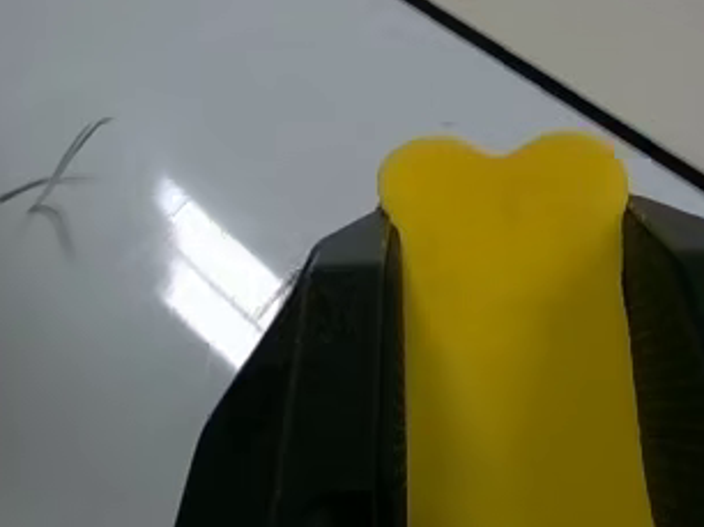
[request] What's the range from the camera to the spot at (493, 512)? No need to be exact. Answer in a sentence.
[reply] The estimated depth of the spot at (493, 512) from the camera is 87mm.
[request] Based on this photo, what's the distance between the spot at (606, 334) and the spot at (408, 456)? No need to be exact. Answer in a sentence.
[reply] Measured in 3D, the distance from the spot at (606, 334) to the spot at (408, 456) is 23mm.
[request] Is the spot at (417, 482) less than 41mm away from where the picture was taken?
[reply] No.
